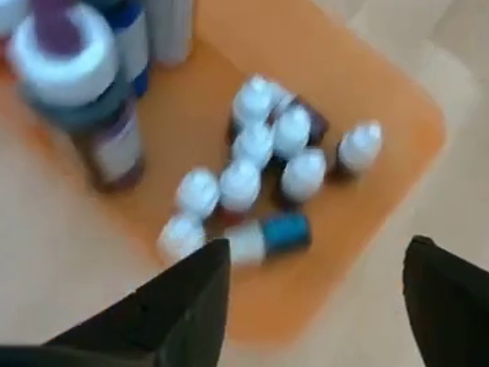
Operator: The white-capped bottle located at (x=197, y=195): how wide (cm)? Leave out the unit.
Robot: 1.8
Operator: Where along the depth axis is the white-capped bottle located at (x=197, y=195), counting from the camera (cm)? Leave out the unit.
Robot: 18.9
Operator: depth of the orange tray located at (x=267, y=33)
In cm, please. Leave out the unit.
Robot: 27.5
